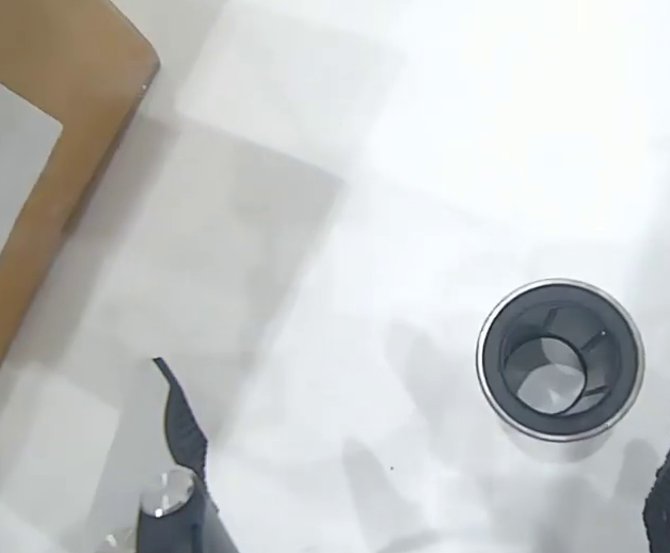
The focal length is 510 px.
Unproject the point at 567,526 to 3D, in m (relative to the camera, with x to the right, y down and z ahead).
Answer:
(0.092, 0.103, 0.186)

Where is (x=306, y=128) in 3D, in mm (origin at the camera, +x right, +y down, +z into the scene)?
(-15, -74, 280)

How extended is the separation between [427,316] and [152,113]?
0.196 metres

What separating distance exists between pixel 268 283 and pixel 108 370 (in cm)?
9.6

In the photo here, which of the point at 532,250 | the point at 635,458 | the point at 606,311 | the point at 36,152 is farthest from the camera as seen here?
the point at 36,152

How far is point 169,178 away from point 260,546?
0.639 ft

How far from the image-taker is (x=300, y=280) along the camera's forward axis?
258mm

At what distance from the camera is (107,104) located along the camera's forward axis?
29.4cm

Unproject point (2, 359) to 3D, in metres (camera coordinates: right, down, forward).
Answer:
(-0.175, 0.045, 0.299)

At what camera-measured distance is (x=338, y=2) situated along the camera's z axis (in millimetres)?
294

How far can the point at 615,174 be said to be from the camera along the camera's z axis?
0.217 m

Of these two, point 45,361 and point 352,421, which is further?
point 45,361

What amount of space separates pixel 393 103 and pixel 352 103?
0.021 metres

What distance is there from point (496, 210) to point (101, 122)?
207mm

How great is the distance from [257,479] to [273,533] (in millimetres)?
25

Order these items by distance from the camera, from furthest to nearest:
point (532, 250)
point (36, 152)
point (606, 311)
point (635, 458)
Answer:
1. point (36, 152)
2. point (532, 250)
3. point (635, 458)
4. point (606, 311)

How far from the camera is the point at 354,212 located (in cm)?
25.8

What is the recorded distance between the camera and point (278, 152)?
282mm

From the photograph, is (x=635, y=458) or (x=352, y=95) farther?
(x=352, y=95)

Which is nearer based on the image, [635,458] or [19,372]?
[635,458]

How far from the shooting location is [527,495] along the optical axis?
194 millimetres

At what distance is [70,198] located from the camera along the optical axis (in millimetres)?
296

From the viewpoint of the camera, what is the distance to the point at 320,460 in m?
0.231
